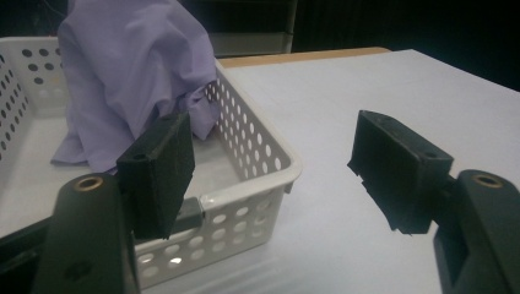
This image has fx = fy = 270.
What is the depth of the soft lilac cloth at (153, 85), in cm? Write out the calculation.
Actual size ~ 12.3 cm
Endpoints: (69, 85), (204, 85)
Size in pixels = 204 - 69 = 135 px
Distance from the camera = focal length * actual size / size in pixels = 270 * 12.3 / 135 = 24.6 cm
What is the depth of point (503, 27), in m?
0.68
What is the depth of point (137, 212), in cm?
7.6
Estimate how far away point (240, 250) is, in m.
0.20
